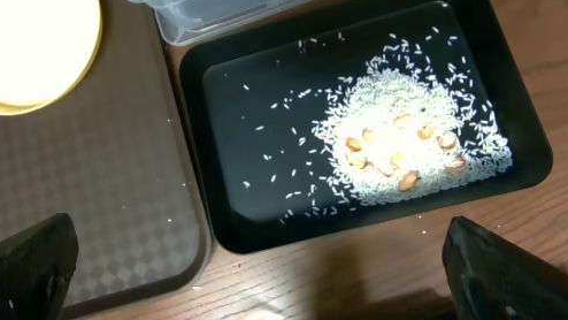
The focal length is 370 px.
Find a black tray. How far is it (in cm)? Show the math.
Pixel: (236, 216)
Endpoints: (193, 153), (518, 72)
Apparent size = √((518 − 193)² + (153 − 72)²) = 335 px
Physical size ≈ 28.2 cm
Depth = focal length × physical size ÷ apparent size = 370 × 28.2 ÷ 335 = 31.1 cm
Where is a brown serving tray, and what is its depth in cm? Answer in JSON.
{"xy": [64, 182], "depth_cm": 37.6}
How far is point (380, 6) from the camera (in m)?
0.344
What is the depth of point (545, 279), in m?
0.064
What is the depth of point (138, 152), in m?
0.368
